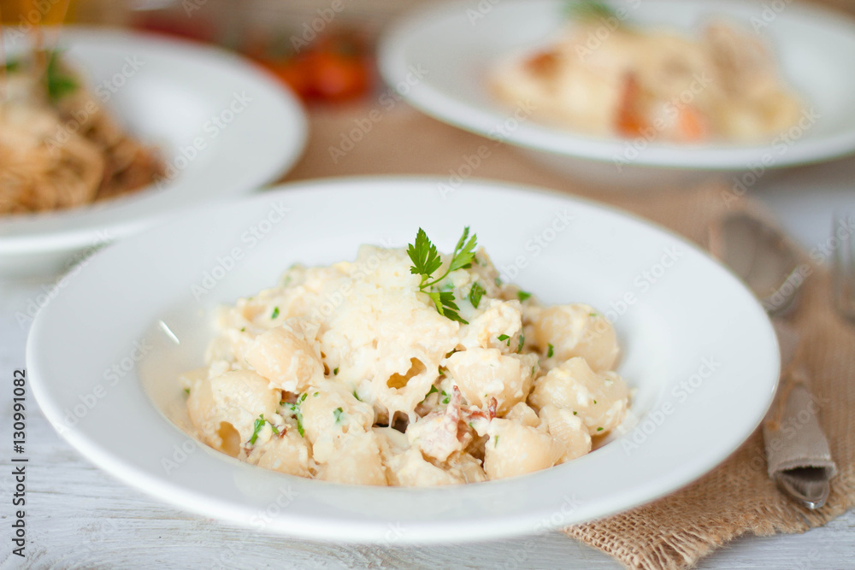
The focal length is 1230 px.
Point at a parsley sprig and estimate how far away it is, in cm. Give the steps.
Pixel: (433, 264)
Endpoints: (422, 229), (443, 315)
Size in the image = sqrt((443 - 422)^2 + (315 - 229)^2) = 89 px
Real size: about 3.3 cm
Distance from the camera = focal length * real size / size in the image = 1230 * 3.3 / 89 = 45.6 cm
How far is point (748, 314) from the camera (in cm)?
47.2
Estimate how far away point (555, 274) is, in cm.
53.7
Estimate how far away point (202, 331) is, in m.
0.503
